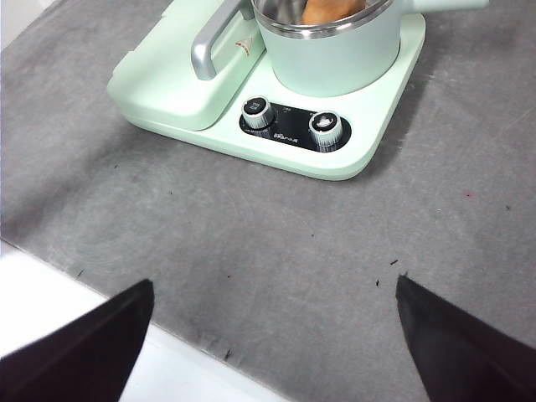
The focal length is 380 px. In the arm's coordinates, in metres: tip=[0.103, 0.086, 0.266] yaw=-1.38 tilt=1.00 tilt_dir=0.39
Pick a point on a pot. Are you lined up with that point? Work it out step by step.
Pot: at (332, 59)
Spot straight below the gripper: (361, 396)
Error right in the image ≈ 0.020 m (measured in the arm's xy plane; from this camera angle, the point appears left of the landing spot)
Error up in the image ≈ 0.292 m
Image right, in the arm's axes = (cos(yaw), sin(yaw)) = (cos(-1.38), sin(-1.38)) = (0.190, -0.982)
Image up, in the arm's axes = (-sin(yaw), cos(yaw)) = (0.982, 0.190)
Move = error right × image right + error up × image up = 0.020 × (0.190, -0.982) + 0.292 × (0.982, 0.190) = (0.291, 0.036) m
Target = tip + move = (0.103, 0.086) + (0.291, 0.036) = (0.394, 0.122) m
Length of the move = √(0.291² + 0.036²) = 0.293 m
Lined up (within 0.02 m)? 0.293 ≥ 0.02, so no
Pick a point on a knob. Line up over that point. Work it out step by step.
Knob: at (257, 112)
Spot straight below the gripper: (361, 396)
Error right in the image ≈ -0.070 m
Error up in the image ≈ 0.273 m
Image right, in the arm's axes = (cos(yaw), sin(yaw)) = (cos(-1.38), sin(-1.38)) = (0.190, -0.982)
Image up, in the arm's axes = (-sin(yaw), cos(yaw)) = (0.982, 0.190)
Move = error right × image right + error up × image up = -0.070 × (0.190, -0.982) + 0.273 × (0.982, 0.190) = (0.255, 0.121) m
Target = tip + move = (0.103, 0.086) + (0.255, 0.121) = (0.358, 0.207) m
Length of the move = √(0.255² + 0.121²) = 0.282 m
Lined up before moving (within 0.02 m)? 0.282 ≥ 0.02, so no
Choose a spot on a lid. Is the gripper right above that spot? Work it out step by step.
Lid: at (155, 85)
Spot straight below the gripper: (361, 396)
Error right in the image ≈ -0.200 m
Error up in the image ≈ 0.338 m
Image right, in the arm's axes = (cos(yaw), sin(yaw)) = (cos(-1.38), sin(-1.38)) = (0.190, -0.982)
Image up, in the arm's axes = (-sin(yaw), cos(yaw)) = (0.982, 0.190)
Move = error right × image right + error up × image up = -0.200 × (0.190, -0.982) + 0.338 × (0.982, 0.190) = (0.294, 0.261) m
Target = tip + move = (0.103, 0.086) + (0.294, 0.261) = (0.397, 0.347) m
Length of the move = √(0.294² + 0.261²) = 0.393 m
Lined up (within 0.02 m)? 0.393 ≥ 0.02, so no
